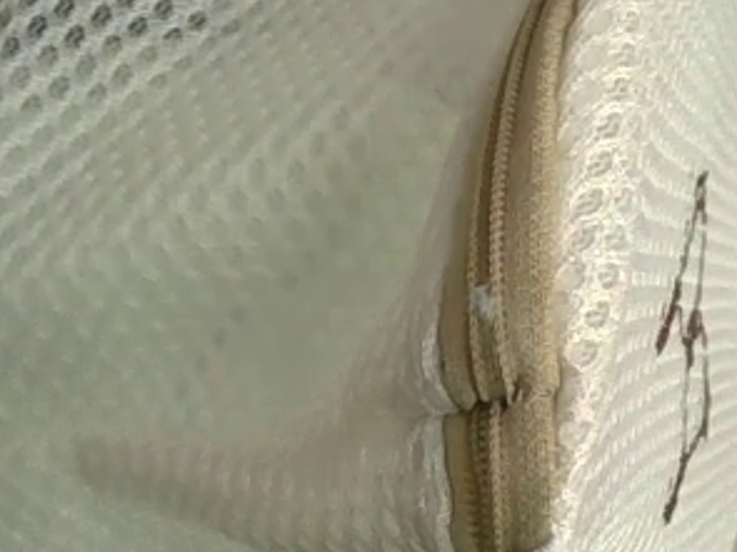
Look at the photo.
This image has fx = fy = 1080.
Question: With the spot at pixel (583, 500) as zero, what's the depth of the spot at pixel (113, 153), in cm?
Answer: About 4 centimetres.

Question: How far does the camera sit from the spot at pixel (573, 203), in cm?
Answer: About 12 centimetres.

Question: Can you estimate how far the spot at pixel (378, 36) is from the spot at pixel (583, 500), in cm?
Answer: approx 7 centimetres

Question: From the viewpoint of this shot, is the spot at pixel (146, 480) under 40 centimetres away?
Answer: yes

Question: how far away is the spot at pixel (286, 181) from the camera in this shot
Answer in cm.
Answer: About 15 centimetres.

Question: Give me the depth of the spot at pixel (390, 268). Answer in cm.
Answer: Around 14 centimetres.

